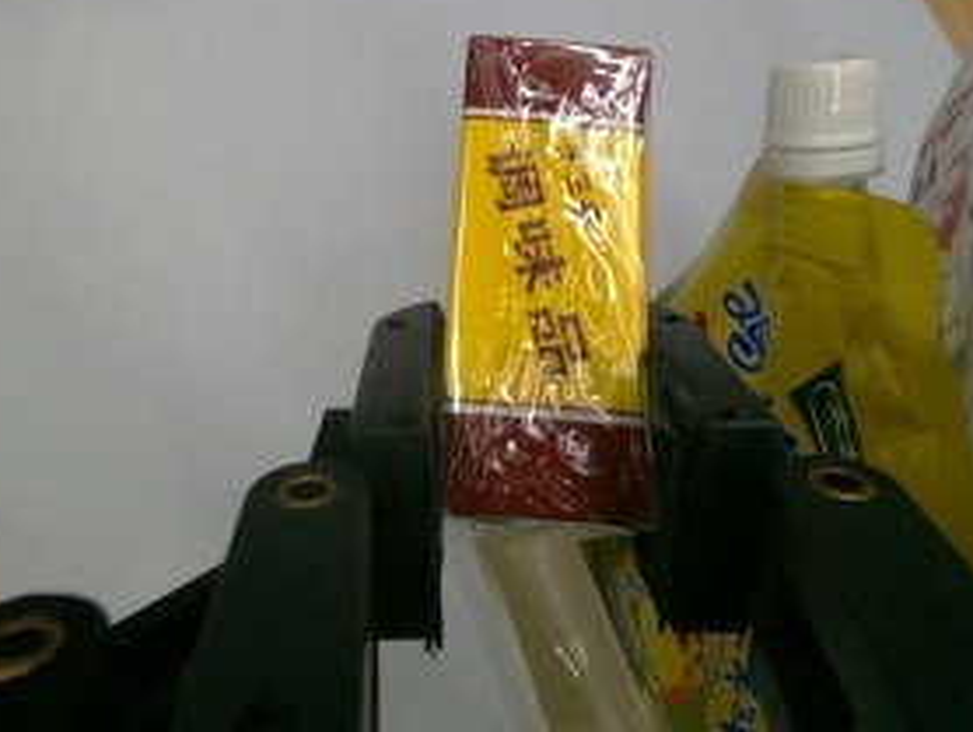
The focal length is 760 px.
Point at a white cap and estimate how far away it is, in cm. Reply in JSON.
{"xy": [824, 92], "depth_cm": 13.3}
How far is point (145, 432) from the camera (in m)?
0.291
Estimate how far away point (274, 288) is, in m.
0.314
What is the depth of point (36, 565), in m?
0.272
